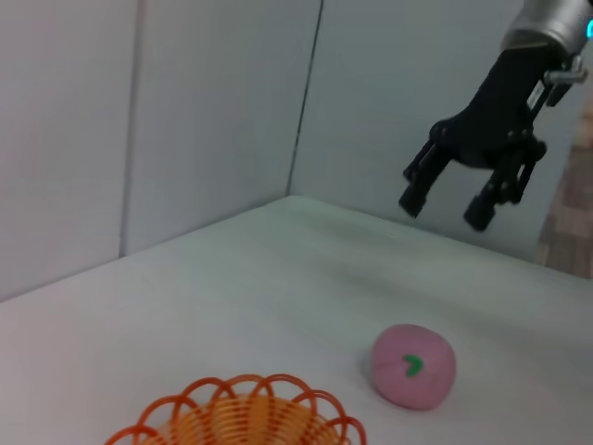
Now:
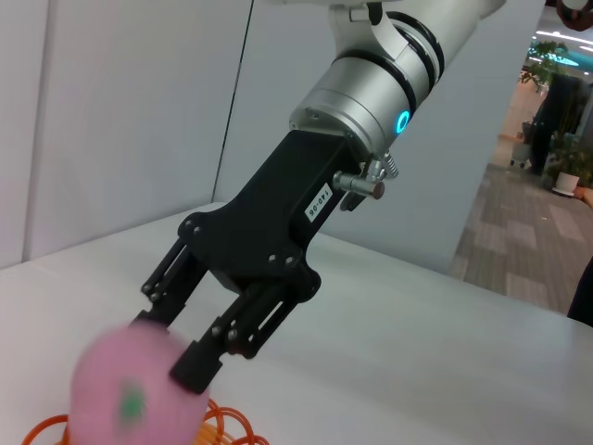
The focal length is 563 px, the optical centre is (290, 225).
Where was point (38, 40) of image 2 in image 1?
[128, 48]
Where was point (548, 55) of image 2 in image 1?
out of view
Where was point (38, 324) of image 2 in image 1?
[139, 312]
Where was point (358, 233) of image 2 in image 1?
[434, 220]
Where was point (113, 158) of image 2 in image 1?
[196, 156]
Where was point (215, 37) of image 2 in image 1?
[286, 33]
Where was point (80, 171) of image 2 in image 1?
[167, 169]
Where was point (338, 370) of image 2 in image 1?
hidden
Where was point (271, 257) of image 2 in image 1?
moved
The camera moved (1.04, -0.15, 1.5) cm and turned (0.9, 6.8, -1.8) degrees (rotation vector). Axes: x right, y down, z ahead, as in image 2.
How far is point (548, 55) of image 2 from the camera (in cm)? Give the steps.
Same point in image 1: out of view, so can't triangulate
Estimated depth ≈ 370.0 cm
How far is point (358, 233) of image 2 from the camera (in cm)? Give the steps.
Same point in image 1: (434, 220)
Lens distortion: small
With the camera's turn undone = (434, 220) rotated by (-0.9, -6.8, 1.8) degrees = (365, 232)
Shift in x = 365 - 358 = 7 px, too small to triangulate
Estimated depth ≈ 83.9 cm
